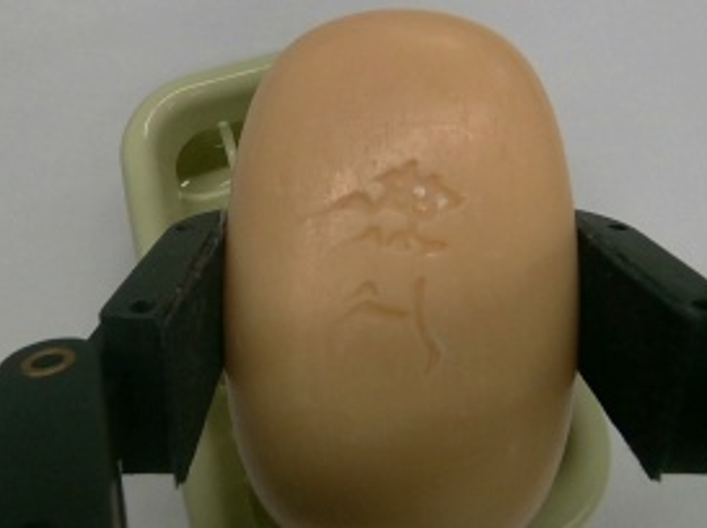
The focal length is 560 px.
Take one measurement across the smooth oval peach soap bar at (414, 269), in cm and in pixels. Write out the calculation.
Actual size ≈ 5.2 cm
Opposite edges: (226, 269), (576, 269)
Size in pixels = 576 - 226 = 350 px
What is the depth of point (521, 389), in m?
0.077
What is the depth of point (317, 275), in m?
0.076
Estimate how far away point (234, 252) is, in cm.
8.3
